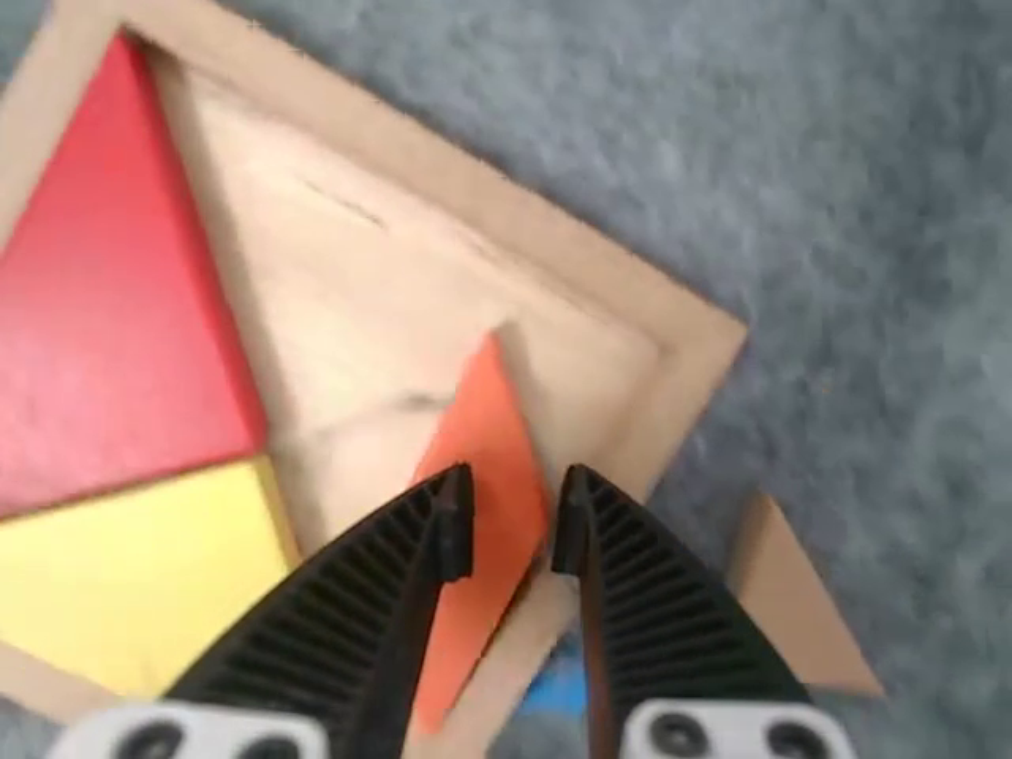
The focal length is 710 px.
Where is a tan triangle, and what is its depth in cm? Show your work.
Pixel: (791, 609)
Opposite edges: (741, 524), (837, 688)
Size in pixels = √((837 − 741)² + (688 − 524)²) = 190 px
Actual size ≈ 3.6 cm
Distance from the camera = focal length × actual size ÷ size in pixels = 710 × 3.6 ÷ 190 = 13.5 cm
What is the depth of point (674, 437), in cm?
12.6
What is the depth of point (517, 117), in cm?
12.4
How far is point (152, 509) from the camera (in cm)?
12.0
